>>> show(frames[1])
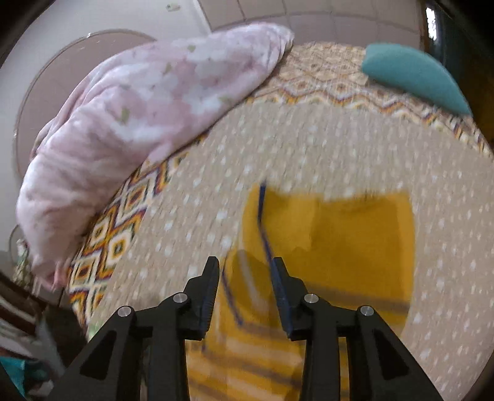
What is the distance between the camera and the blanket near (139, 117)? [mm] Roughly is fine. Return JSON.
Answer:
{"answer_mm": 331}
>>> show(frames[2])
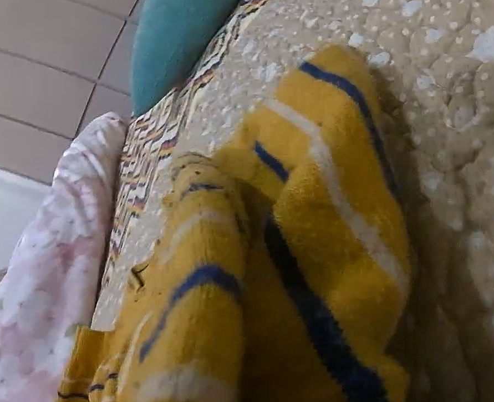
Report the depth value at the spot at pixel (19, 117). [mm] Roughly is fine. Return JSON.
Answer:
{"answer_mm": 1770}
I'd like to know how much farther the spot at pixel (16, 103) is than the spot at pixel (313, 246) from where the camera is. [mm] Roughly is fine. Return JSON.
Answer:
{"answer_mm": 1625}
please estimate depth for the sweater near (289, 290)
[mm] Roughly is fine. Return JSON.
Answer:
{"answer_mm": 75}
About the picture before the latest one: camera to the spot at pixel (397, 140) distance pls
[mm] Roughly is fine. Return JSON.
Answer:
{"answer_mm": 259}
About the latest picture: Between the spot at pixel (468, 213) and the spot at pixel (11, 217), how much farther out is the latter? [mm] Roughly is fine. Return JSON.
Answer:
{"answer_mm": 1676}
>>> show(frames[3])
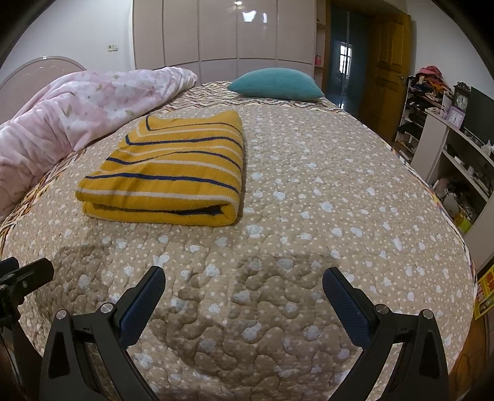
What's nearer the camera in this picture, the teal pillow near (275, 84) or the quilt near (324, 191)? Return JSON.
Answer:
{"answer": "quilt"}
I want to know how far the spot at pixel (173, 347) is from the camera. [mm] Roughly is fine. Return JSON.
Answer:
{"answer_mm": 109}
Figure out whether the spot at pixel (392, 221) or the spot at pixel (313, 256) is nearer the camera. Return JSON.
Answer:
{"answer": "spot at pixel (313, 256)"}
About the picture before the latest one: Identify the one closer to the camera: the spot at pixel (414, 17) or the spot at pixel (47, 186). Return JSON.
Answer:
{"answer": "spot at pixel (414, 17)"}
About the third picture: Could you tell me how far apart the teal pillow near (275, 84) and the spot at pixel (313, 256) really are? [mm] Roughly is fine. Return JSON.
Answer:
{"answer_mm": 767}
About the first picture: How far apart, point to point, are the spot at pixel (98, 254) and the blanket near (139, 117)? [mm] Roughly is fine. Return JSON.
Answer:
{"answer_mm": 321}
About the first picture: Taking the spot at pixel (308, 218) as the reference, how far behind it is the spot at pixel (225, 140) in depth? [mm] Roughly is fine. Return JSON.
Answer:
{"answer_mm": 135}
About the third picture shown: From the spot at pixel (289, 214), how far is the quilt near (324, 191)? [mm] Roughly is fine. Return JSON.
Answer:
{"answer_mm": 69}
